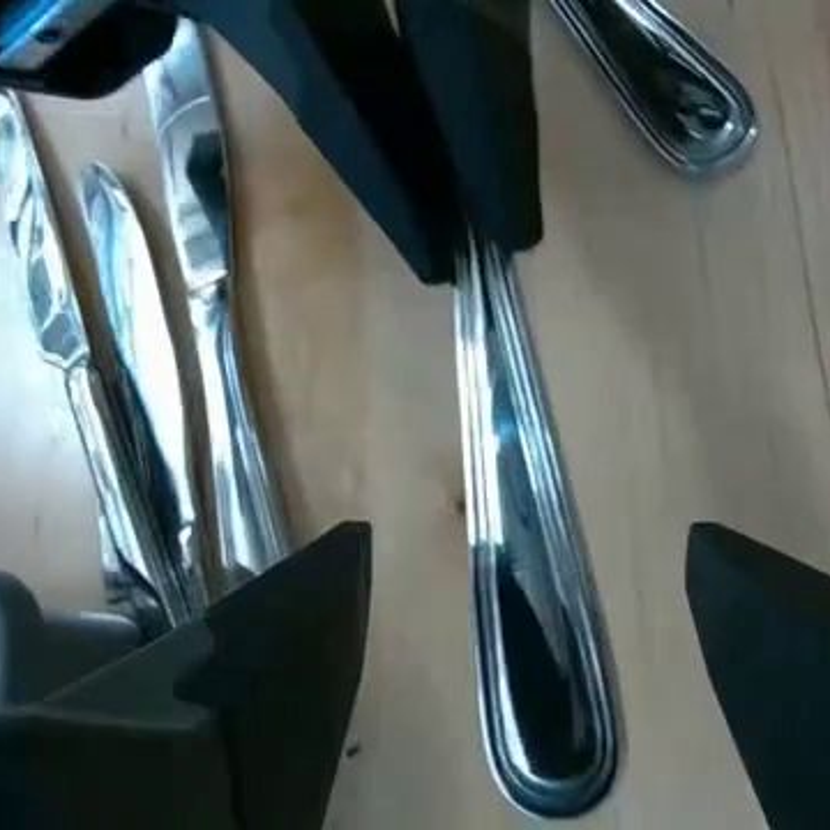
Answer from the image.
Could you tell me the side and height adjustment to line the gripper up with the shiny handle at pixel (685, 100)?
Right by 3.4 cm and up by 6.5 cm

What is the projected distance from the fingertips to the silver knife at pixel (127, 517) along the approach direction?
6.7 cm

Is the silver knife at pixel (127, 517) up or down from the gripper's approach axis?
Down

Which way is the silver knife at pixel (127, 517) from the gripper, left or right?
Left

